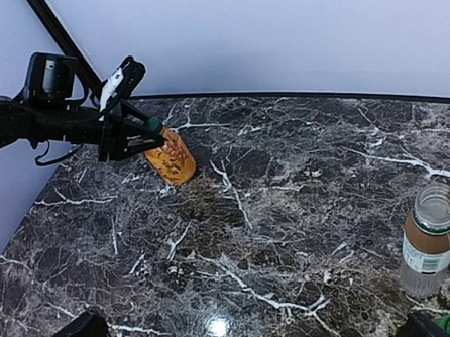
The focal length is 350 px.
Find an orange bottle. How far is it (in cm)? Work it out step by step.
Location: (172, 159)
Edge pixels: (152, 164), (181, 139)
Size in pixels = sqrt((181 - 152)^2 + (164 - 139)^2) = 38 px
Physical size: about 6.3 cm
Depth = focal length * physical size / size in pixels = 350 * 6.3 / 38 = 58.0 cm
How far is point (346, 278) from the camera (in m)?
0.393
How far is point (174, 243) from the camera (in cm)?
51.5
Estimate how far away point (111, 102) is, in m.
0.460
